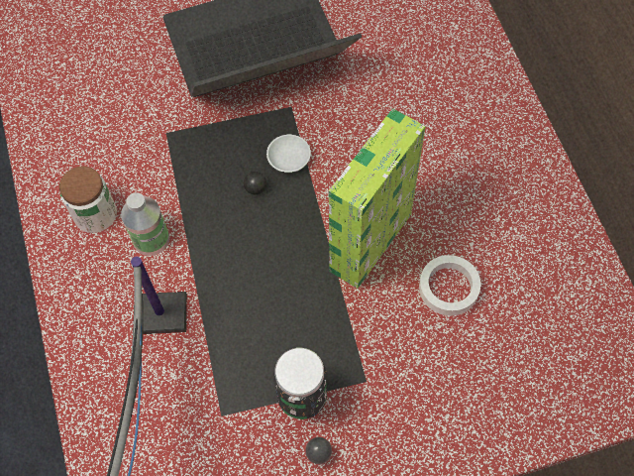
Q1. If I'm looking through this camera, how far away is the ball at (318, 450)? Answer in a sentence.
A1. In this image, the depth of the ball at (318, 450) is roughly 4.7 feet.

Q2. Checking: how far is the laptop at (249, 40) from my camera right now? Tell me briefly.
A2. The depth of the laptop at (249, 40) is 6.0 feet.

Q3. Given the spot at (199, 446) and the spot at (197, 59), return the one closer to the camera. Answer in a sentence.
A3. Out of the spot at (199, 446) and the spot at (197, 59), closest to the camera is the spot at (199, 446).

Q4. Quick check: how far is the bottle at (145, 224) from the ball at (318, 450)? Answer in a sentence.
A4. The actual distance between the bottle at (145, 224) and the ball at (318, 450) is close to 1.6 feet.

Q5. Which of the spot at (408, 53) or the spot at (207, 311) is the shorter distance from the camera? Answer in a sentence.
A5. In the depth comparison of the spot at (408, 53) and the spot at (207, 311), the closer one is the spot at (207, 311).

